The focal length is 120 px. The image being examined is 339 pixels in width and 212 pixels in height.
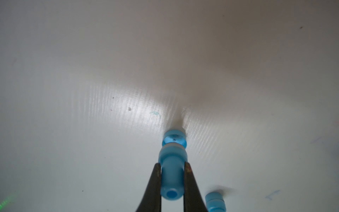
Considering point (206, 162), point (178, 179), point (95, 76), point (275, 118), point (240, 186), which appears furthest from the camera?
point (240, 186)

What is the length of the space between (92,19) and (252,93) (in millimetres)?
142

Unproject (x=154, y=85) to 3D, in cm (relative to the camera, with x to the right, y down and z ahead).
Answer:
(-1.5, -1.5, 10.5)

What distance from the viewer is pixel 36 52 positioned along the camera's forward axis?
9.1cm

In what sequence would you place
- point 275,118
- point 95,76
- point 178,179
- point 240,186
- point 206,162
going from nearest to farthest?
point 178,179
point 95,76
point 275,118
point 206,162
point 240,186

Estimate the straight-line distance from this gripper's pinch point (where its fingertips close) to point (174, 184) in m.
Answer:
0.022

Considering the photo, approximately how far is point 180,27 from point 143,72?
4.2cm

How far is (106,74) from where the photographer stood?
3.92 inches

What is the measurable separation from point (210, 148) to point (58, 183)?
19.5 cm

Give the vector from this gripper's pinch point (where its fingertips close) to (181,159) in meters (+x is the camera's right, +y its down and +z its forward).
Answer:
(0.007, -0.009, 0.001)

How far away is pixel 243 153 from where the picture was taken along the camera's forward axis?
0.464 feet

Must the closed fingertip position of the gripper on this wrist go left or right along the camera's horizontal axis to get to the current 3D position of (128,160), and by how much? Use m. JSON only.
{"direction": "left", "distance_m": 0.052}

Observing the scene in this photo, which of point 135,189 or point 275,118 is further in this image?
point 135,189

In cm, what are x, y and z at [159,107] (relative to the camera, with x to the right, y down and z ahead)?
(-1.2, 0.3, 11.4)

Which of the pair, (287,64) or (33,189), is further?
(33,189)

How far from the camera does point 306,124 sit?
5.00 inches

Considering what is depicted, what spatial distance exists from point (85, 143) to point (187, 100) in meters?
0.118

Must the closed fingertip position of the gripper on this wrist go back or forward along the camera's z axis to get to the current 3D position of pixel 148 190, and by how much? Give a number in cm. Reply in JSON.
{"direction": "back", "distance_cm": 2.9}

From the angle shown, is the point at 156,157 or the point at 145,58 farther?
the point at 156,157

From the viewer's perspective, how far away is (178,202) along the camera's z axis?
2.43 inches

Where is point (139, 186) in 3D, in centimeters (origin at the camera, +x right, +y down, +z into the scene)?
(-4.3, 10.4, 16.0)

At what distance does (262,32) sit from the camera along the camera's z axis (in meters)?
0.092

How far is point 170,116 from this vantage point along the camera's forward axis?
0.389 feet

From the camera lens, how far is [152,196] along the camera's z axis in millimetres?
63

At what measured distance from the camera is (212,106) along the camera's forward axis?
11.6cm

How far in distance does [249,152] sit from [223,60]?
0.109 m

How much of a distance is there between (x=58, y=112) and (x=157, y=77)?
10.0 centimetres
